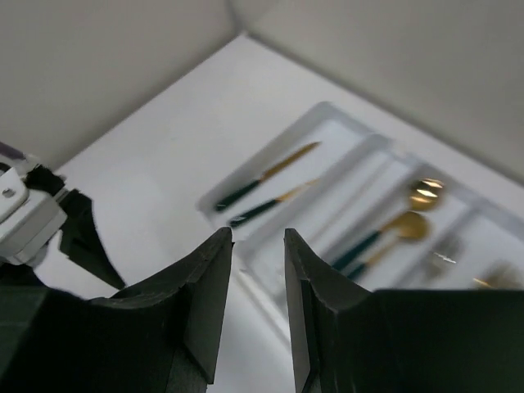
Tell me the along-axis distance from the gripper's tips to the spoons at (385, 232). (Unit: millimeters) Approx. 146 mm
